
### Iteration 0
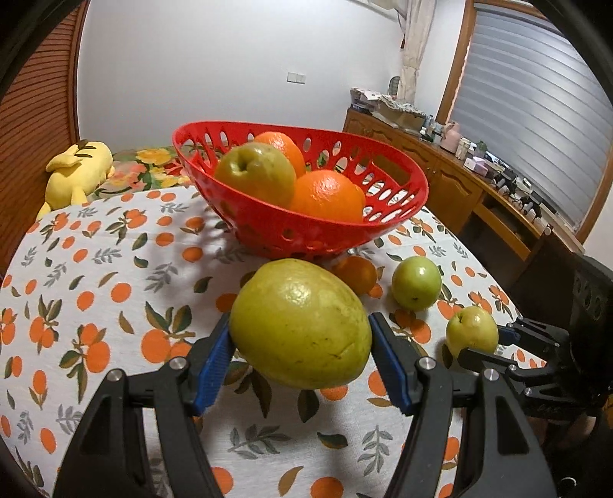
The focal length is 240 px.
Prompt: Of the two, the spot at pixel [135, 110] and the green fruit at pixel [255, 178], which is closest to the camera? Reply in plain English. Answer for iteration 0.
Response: The green fruit at pixel [255, 178] is closest.

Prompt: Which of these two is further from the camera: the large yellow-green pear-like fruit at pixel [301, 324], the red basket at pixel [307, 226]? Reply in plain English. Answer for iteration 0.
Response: The red basket is the more distant one.


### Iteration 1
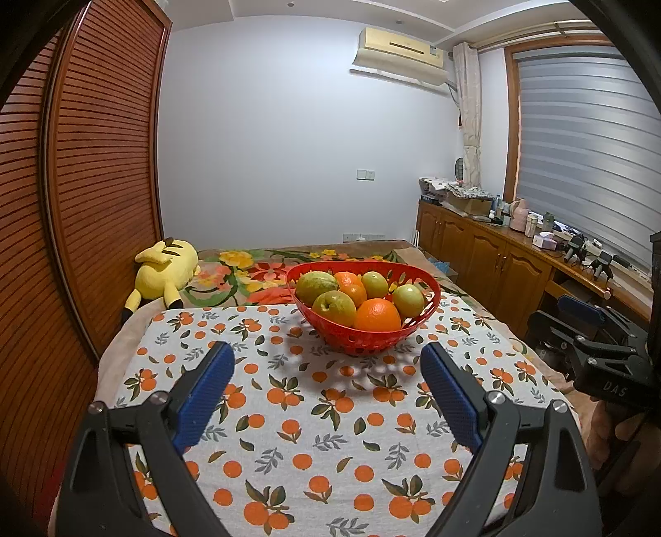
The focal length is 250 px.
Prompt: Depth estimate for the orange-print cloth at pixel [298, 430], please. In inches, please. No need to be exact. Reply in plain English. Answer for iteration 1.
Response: That's 10 inches.

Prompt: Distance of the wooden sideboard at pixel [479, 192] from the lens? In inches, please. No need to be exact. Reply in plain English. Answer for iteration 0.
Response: That's 41 inches.

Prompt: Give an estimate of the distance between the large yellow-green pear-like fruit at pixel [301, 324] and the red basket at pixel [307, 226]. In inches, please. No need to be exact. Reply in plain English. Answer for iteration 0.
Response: Around 3 inches.

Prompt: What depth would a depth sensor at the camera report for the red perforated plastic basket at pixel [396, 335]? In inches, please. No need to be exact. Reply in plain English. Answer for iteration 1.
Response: Its depth is about 12 inches.

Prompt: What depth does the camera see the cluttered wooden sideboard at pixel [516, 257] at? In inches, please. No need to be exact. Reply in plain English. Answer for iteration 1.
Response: 50 inches, roughly.

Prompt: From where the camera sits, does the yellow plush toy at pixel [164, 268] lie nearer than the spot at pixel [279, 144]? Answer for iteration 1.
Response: yes

